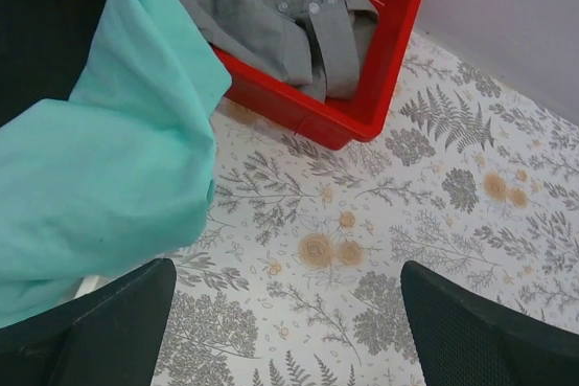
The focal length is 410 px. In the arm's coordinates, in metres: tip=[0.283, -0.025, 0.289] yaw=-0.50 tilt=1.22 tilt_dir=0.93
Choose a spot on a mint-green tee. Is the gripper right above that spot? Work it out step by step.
Mint-green tee: pixel (98, 175)
Spot straight below the gripper: (189, 322)
Gap right in the picture ~ -0.084 m
Gap up in the picture ~ 0.087 m
Picture right, in the arm's axes = (cos(yaw), sin(yaw)) = (cos(-0.50), sin(-0.50)) = (0.878, -0.479)
Picture up, in the arm's axes = (-sin(yaw), cos(yaw)) = (0.479, 0.878)
Move = gap right * picture right + gap up * picture up = -0.084 * (0.878, -0.479) + 0.087 * (0.479, 0.878) = (-0.032, 0.117) m
New position = tip + move = (0.283, -0.025) + (-0.032, 0.117) = (0.251, 0.092) m
Length of the move = sqrt((-0.032)**2 + 0.117**2) = 0.121 m
Lined up (within 0.02 m)? 0.121 >= 0.02, so no
